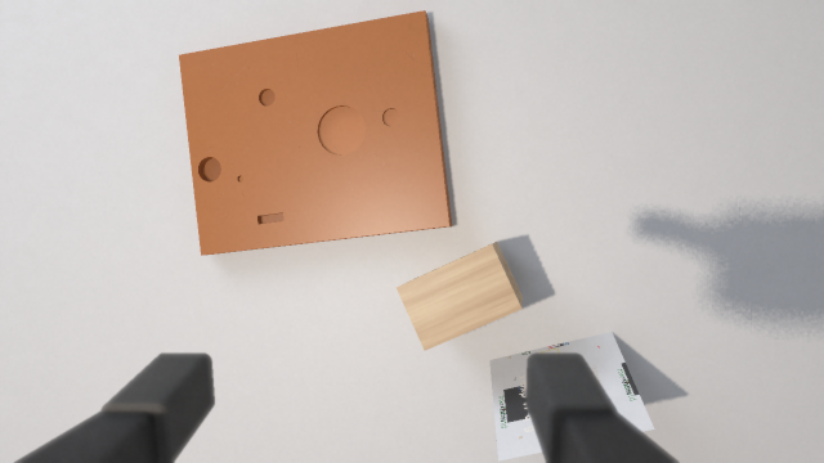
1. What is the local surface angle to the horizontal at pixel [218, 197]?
0°
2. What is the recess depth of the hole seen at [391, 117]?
0.003 m
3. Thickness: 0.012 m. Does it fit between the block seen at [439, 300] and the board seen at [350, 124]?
yes
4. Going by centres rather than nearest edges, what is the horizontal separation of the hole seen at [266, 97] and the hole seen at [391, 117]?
0.096 m
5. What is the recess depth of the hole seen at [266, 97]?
0.005 m
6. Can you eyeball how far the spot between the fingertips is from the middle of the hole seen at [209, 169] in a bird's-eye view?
0.219 m
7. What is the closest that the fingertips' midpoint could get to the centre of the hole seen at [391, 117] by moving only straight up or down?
0.124 m
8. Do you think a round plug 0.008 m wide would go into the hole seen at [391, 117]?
yes
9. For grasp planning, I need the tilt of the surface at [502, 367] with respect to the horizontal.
68°
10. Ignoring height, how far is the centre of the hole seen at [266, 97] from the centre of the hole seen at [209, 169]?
0.070 m
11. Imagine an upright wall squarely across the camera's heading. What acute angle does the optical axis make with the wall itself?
10°
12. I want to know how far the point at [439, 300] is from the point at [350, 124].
0.152 m
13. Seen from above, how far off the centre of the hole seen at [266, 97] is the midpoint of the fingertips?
0.202 m
